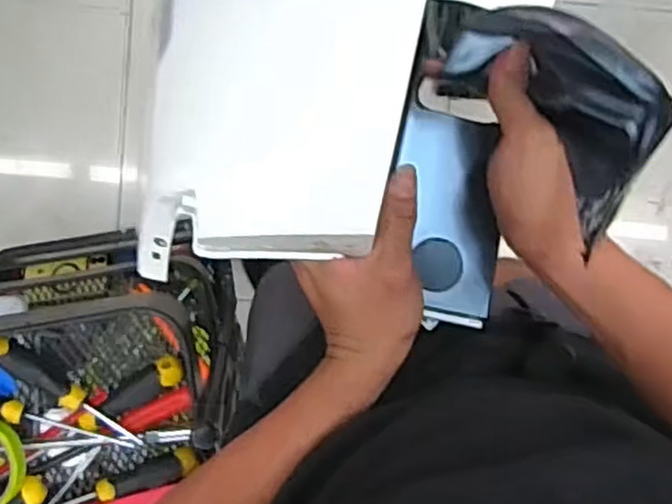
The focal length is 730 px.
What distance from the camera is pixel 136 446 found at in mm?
683

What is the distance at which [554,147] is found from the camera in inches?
16.32

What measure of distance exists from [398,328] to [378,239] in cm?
5.8

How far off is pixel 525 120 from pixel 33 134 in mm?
1216

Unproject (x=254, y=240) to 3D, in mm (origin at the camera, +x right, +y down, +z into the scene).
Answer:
(-53, -8, 467)

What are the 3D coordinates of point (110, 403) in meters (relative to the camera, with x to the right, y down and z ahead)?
(-0.218, 0.147, 0.686)

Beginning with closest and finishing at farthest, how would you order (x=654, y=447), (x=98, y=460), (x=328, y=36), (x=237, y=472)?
(x=654, y=447) < (x=237, y=472) < (x=328, y=36) < (x=98, y=460)

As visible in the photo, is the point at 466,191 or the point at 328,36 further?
the point at 328,36

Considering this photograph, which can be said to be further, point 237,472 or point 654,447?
point 237,472

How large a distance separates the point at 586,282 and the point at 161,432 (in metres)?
0.427

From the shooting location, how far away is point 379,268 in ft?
1.416

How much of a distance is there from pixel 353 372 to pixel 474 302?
0.102 meters

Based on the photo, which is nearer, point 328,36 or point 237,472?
point 237,472

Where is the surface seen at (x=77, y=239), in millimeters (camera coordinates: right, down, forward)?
(-500, -25, 1364)

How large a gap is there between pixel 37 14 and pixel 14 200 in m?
0.366

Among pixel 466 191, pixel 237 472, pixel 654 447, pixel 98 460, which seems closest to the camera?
pixel 654 447

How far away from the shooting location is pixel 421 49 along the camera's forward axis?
1.651 feet

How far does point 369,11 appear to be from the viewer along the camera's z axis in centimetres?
56.5

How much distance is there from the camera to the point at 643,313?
40.2cm

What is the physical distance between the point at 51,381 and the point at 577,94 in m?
0.523

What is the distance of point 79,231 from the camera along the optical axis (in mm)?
1435

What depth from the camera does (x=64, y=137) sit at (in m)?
1.411

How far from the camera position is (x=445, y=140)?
51.0cm
